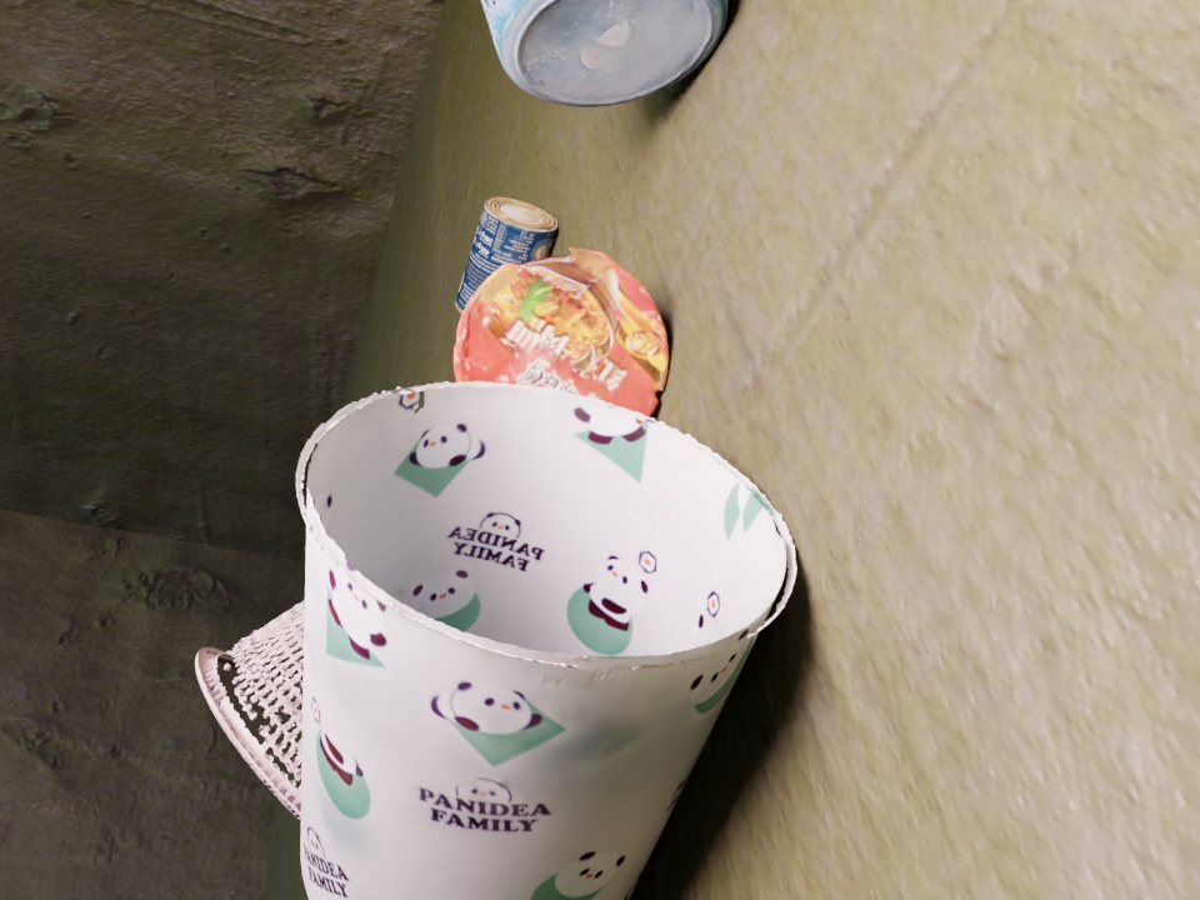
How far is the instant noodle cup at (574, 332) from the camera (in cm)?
78.0
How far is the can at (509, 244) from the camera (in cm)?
112.6
